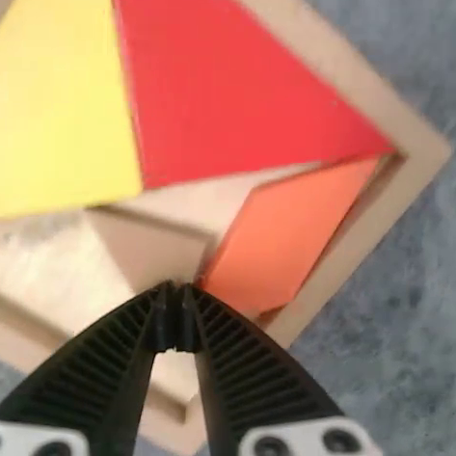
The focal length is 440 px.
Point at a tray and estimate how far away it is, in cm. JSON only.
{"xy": [415, 151], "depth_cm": 12.5}
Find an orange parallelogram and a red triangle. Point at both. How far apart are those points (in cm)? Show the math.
Orange parallelogram: at (289, 229), depth ≈ 13.0 cm
Red triangle: at (226, 90), depth ≈ 11.8 cm
Difference in the image plane ≈ 4.3 cm
Depth difference = 13.0 - 11.8 = 1.2 cm
Distance = √(difference in the image plane² + depth difference²) = √(4.3² + 1.2²) = 4.5 cm
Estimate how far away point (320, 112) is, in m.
0.121
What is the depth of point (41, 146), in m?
0.115
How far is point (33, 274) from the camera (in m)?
0.128
